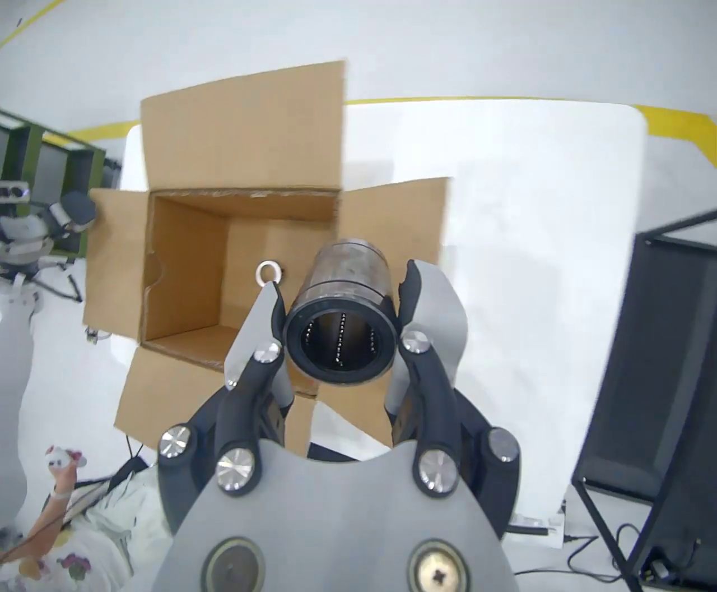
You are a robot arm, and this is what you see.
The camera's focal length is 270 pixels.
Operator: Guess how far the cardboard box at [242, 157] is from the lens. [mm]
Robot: 304 millimeters
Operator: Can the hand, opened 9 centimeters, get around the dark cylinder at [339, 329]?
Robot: yes
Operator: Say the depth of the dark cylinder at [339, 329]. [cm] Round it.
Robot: 12 centimeters
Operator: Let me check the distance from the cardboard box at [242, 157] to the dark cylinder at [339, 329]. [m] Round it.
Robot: 0.28 meters
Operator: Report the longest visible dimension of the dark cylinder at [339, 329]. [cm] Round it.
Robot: 7 centimeters
